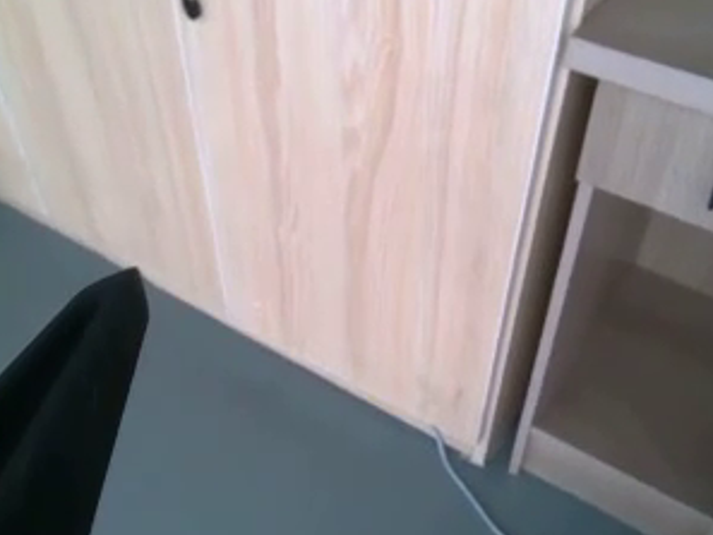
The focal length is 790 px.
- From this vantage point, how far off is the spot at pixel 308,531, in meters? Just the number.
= 0.995
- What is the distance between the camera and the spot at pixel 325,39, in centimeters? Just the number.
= 73.0
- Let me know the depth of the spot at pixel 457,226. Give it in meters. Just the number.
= 0.779
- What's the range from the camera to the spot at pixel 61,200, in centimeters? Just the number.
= 117.3
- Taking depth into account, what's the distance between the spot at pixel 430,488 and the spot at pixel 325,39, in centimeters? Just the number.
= 59.8
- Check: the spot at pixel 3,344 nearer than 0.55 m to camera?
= no
